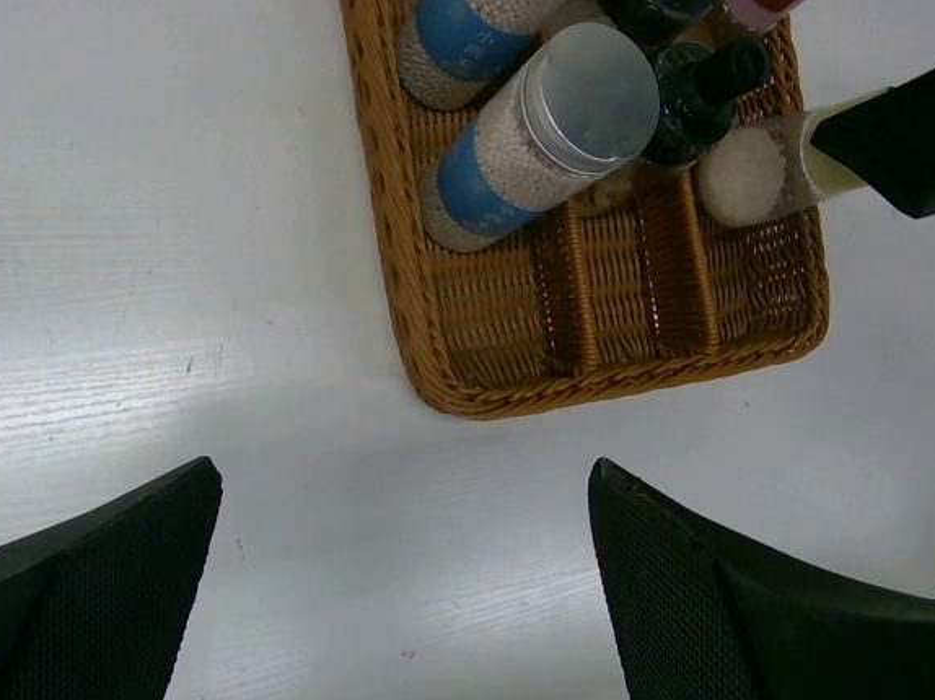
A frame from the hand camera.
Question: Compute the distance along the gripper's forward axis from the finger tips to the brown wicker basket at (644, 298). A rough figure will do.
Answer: 250 millimeters

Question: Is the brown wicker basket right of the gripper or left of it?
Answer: Right

